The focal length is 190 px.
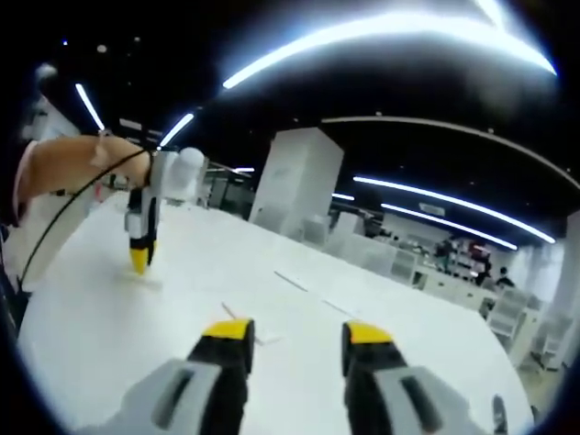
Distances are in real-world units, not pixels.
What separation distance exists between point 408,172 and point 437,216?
1301 mm

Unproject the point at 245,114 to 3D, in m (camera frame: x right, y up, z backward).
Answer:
(-0.903, 2.100, -3.438)

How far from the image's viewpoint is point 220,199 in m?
4.812

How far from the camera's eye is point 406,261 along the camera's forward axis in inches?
64.96

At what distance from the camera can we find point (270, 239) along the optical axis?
103.4 cm

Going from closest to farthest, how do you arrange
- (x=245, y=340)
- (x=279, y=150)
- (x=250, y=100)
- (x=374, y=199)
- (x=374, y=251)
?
(x=245, y=340)
(x=374, y=251)
(x=250, y=100)
(x=279, y=150)
(x=374, y=199)

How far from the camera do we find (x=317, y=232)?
2786mm

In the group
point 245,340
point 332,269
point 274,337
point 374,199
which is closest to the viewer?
point 245,340

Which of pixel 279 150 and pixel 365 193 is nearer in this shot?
pixel 279 150

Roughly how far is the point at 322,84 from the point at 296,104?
0.702 meters

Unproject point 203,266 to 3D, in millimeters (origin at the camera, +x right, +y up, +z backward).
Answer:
(-200, -110, -403)

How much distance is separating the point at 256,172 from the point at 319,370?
4.800 meters

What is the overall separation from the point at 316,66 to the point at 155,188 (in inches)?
103.58

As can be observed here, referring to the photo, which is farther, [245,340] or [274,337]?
[274,337]

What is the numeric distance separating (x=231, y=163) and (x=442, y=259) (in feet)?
19.383

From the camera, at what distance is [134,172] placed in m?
0.198

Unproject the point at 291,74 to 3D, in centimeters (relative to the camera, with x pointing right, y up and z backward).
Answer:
(0.4, 203.0, -218.5)

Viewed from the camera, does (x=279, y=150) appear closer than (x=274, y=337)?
No

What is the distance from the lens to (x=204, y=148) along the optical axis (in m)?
4.763

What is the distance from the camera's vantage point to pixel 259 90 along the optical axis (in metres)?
2.662

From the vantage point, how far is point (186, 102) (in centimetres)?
308.8

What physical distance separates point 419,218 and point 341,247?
3.846 m

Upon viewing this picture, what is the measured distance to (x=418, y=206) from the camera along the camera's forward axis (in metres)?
3.978
